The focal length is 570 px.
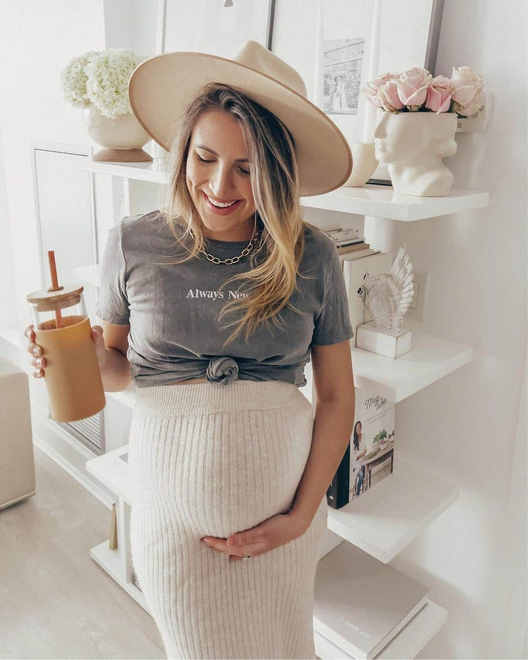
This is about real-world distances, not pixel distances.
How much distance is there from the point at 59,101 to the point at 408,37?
5.07 ft

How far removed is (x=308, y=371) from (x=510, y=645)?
2.69 feet

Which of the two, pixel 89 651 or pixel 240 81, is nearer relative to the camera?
pixel 240 81

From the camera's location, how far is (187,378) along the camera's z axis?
1.07 meters

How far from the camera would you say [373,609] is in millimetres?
1438

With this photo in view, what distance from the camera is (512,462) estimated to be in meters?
1.30

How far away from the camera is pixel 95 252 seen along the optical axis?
2291mm

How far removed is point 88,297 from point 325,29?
149cm

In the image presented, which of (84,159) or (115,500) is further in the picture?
(115,500)

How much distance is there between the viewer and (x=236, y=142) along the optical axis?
0.93m

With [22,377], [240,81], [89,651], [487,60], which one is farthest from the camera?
[22,377]

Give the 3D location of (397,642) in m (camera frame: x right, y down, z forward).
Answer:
(0.32, 0.75, 1.37)

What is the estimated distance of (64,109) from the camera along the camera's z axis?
88.0 inches

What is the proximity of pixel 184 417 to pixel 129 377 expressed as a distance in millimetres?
249

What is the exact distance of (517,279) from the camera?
1198 mm

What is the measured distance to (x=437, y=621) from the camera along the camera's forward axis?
4.72 feet

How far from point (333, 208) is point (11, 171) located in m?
2.20

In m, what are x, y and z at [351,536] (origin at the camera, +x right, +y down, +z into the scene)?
(0.19, 0.46, 1.27)

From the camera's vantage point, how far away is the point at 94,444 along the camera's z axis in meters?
2.59

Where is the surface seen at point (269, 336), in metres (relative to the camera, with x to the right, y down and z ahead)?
(0.01, 0.01, 1.04)

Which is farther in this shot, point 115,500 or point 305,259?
point 115,500

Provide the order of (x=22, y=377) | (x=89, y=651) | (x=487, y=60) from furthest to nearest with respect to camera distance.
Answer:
(x=22, y=377), (x=89, y=651), (x=487, y=60)

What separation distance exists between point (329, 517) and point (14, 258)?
2.27 metres
